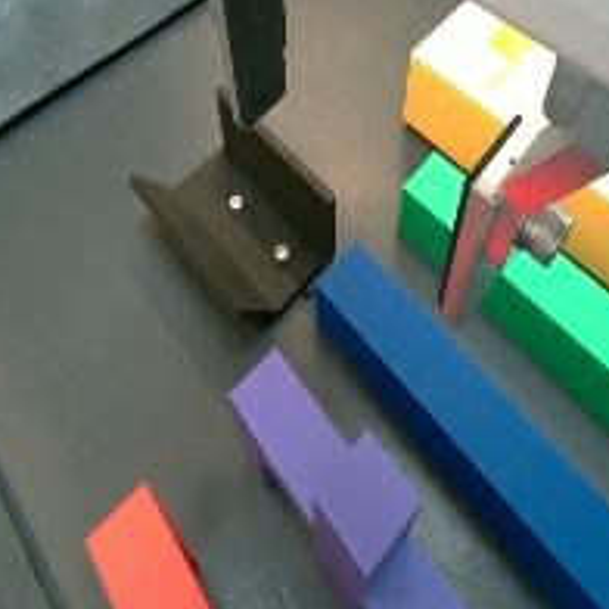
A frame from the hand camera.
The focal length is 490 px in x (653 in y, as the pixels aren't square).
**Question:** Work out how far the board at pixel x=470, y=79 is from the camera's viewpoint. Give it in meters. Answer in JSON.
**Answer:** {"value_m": 0.348}

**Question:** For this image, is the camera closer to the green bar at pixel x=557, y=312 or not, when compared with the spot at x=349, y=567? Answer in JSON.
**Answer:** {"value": false}

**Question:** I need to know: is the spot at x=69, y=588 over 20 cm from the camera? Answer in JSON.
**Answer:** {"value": true}

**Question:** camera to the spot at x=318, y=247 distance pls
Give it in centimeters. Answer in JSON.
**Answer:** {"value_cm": 34.8}

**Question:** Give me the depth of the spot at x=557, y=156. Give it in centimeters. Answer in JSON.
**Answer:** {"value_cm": 9.4}

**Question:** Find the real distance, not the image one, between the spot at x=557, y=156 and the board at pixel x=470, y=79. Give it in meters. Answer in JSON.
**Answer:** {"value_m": 0.283}

